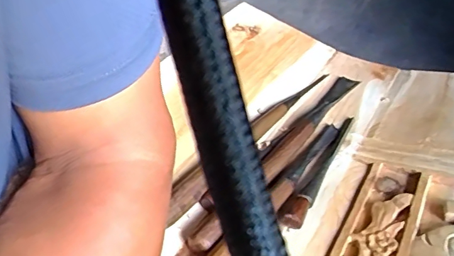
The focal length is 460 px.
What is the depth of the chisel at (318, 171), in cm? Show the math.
Edge pixels: (346, 119), (291, 228)
Physical size ≈ 9.7 cm
Apparent size = √((346 - 291)² + (228 - 119)²) = 122 px
Distance from the camera = focal length × physical size / apparent size = 460 × 9.7 / 122 = 36.6 cm
